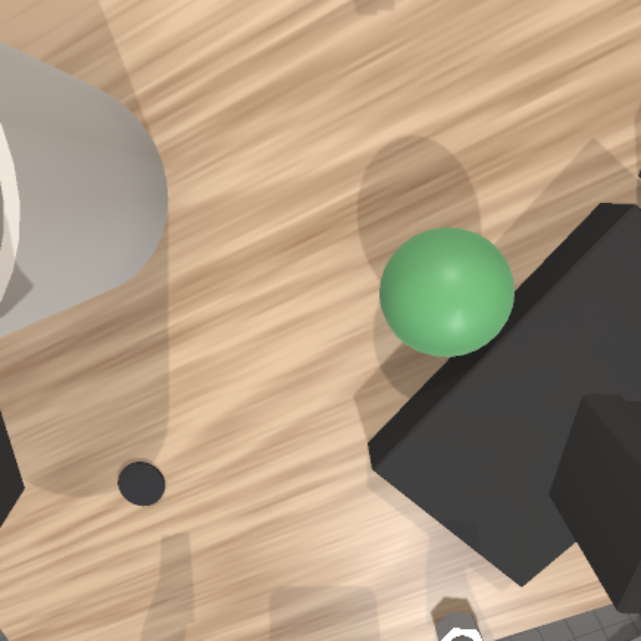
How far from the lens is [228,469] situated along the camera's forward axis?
19.9cm

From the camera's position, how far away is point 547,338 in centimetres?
16.3

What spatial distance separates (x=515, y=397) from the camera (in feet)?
0.551

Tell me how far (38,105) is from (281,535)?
0.567ft

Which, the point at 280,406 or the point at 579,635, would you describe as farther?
the point at 579,635

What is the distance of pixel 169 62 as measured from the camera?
16.5 cm

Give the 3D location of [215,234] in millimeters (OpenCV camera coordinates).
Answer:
(-37, -30, 178)

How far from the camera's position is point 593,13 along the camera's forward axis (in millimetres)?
162

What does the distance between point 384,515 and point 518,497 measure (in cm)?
5.2

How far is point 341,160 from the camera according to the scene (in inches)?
6.76

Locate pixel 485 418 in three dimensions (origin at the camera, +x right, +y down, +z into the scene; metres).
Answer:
(0.054, 0.032, 0.170)

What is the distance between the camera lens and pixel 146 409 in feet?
0.635

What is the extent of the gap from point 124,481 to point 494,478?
5.48 inches

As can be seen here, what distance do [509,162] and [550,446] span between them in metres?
0.094

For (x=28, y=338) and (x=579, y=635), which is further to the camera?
(x=579, y=635)

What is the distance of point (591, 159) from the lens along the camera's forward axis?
0.171 m
